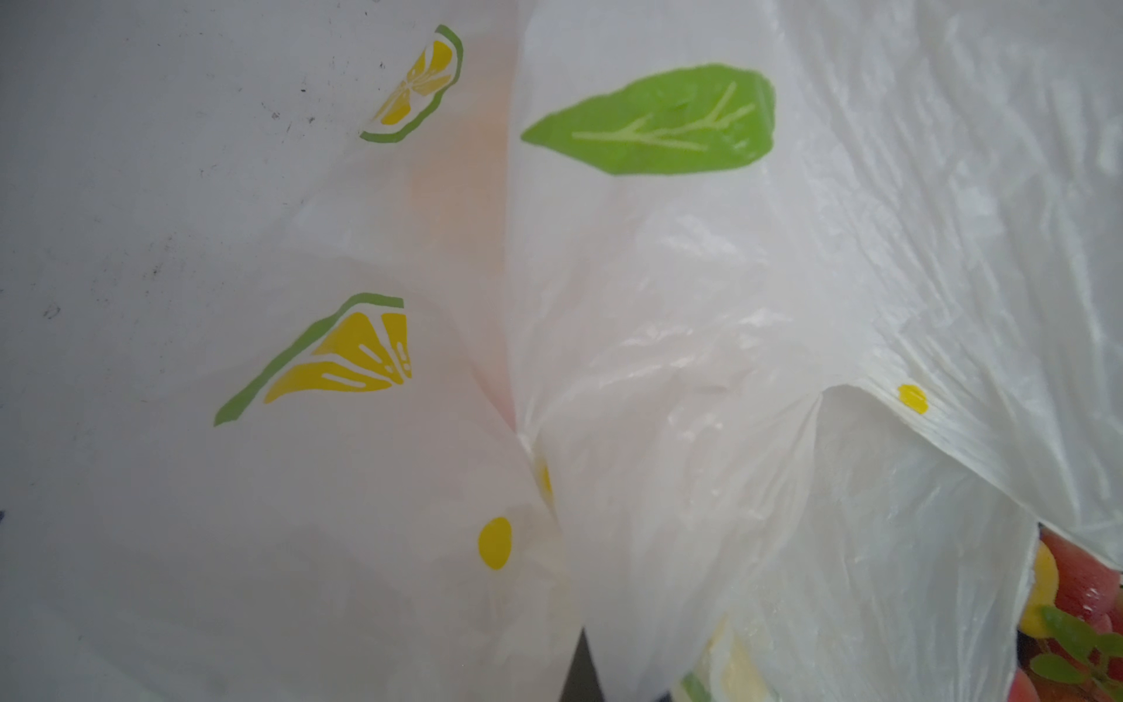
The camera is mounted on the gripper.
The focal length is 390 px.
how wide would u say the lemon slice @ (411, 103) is roughly 2.5 cm
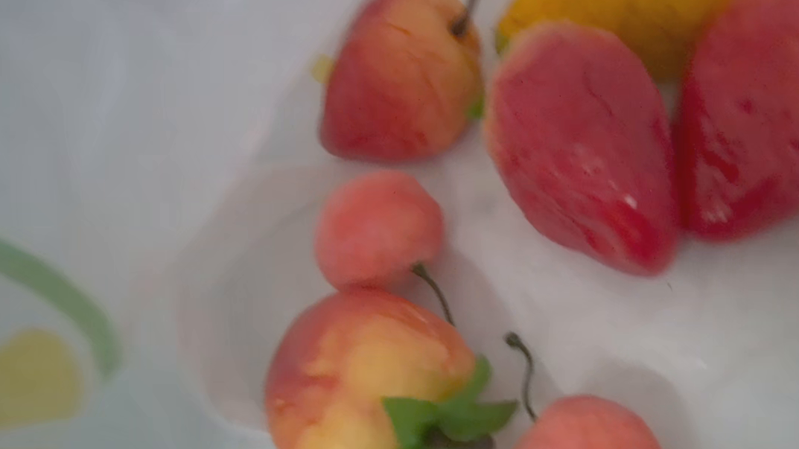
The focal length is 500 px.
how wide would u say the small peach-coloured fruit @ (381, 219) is roughly 4.4 cm
